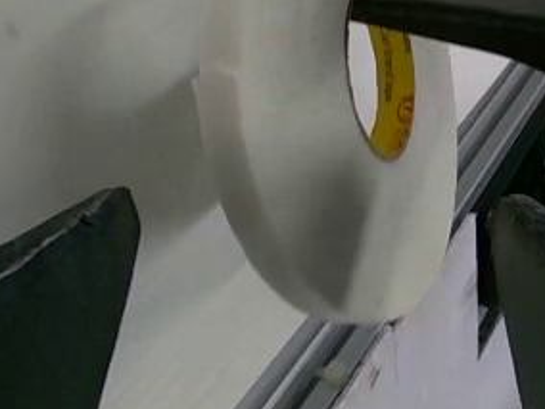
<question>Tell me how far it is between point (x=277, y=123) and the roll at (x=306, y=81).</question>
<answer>12 mm</answer>
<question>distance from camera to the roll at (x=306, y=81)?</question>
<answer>136 mm</answer>
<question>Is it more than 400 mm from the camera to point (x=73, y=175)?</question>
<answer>no</answer>
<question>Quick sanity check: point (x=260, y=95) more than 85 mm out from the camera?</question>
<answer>yes</answer>
